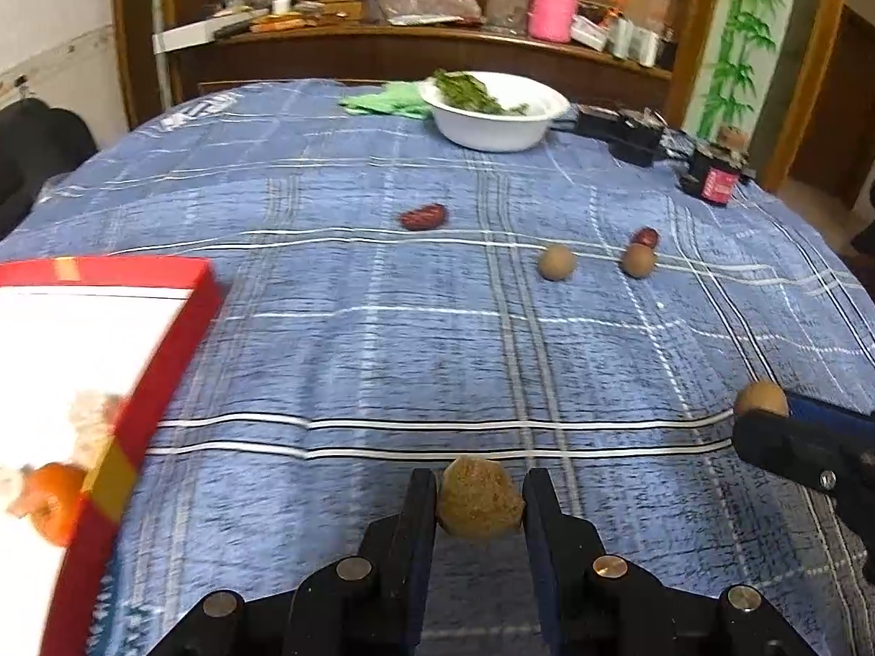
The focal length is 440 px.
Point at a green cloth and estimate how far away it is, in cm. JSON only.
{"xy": [401, 98], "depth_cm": 46.8}
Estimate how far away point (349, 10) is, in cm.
68.9
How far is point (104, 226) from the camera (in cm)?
25.7
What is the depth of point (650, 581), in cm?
7.2
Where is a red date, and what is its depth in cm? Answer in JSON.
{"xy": [425, 218], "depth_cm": 28.1}
